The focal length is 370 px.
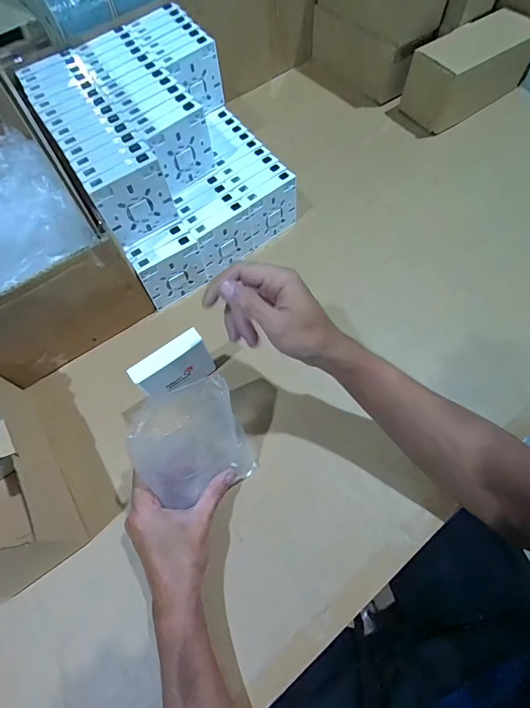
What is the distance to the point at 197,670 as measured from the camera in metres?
0.307

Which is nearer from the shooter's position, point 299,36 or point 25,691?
point 25,691

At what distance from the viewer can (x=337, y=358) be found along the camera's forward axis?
1.106 feet

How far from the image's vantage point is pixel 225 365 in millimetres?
481

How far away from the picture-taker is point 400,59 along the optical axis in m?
0.631

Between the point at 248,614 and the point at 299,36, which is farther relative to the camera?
the point at 299,36

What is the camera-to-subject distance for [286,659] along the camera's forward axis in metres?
0.343

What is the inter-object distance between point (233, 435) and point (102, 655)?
0.819 feet

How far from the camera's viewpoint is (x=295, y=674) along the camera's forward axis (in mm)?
337

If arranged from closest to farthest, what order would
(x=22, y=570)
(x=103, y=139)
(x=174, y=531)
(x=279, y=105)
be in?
(x=174, y=531) < (x=22, y=570) < (x=103, y=139) < (x=279, y=105)

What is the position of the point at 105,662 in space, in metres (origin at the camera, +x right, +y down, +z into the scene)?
(-0.156, 0.303, 0.359)

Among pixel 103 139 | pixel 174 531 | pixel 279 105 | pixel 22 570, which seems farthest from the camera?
pixel 279 105

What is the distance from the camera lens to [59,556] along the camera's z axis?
39.3cm

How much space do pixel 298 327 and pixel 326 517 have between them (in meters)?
0.225

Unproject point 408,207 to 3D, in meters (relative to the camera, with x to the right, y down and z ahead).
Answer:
(0.222, -0.227, 0.568)

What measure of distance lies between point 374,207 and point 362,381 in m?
0.356

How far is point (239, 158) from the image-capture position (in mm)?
534

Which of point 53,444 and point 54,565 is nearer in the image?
point 54,565

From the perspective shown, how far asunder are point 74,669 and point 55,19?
9.504ft

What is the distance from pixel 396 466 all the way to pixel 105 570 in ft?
1.094

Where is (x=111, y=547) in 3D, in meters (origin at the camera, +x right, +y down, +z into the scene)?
(-0.167, 0.210, 0.397)

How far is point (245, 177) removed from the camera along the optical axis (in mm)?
515

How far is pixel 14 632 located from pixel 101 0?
2.888 m
